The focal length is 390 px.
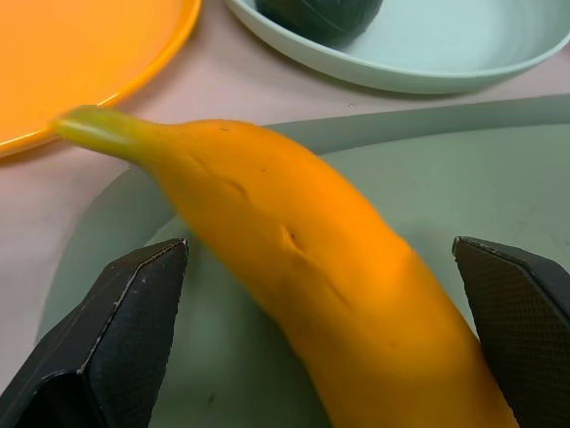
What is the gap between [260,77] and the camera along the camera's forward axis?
15.9 cm

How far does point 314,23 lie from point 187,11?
2.04 inches

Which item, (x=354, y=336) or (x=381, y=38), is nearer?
(x=354, y=336)

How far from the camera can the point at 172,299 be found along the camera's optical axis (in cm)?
8.6

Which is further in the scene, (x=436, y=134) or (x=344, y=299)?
(x=436, y=134)

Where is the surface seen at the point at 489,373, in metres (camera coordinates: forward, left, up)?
(0.081, -0.043, -0.034)

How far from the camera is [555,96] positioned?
0.585 ft

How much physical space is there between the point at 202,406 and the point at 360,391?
0.126ft

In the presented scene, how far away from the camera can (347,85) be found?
0.526 ft

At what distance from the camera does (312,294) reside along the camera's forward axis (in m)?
0.084

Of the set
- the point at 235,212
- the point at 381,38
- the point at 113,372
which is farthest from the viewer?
the point at 381,38

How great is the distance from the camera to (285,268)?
8.7 cm

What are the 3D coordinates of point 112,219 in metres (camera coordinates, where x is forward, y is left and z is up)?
(0.116, 0.051, -0.002)

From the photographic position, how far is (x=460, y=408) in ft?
0.244

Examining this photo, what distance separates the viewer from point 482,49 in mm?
183

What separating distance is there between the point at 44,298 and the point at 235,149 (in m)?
0.066

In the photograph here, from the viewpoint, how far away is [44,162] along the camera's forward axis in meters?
0.126

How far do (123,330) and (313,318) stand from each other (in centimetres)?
3.8

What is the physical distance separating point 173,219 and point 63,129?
0.038 metres

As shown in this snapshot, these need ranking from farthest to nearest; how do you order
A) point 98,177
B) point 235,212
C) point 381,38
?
point 381,38 > point 98,177 > point 235,212

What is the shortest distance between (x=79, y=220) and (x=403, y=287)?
0.307 ft

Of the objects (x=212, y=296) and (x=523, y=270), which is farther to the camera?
(x=212, y=296)

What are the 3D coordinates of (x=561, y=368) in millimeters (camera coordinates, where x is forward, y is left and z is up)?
(62, -45, -25)
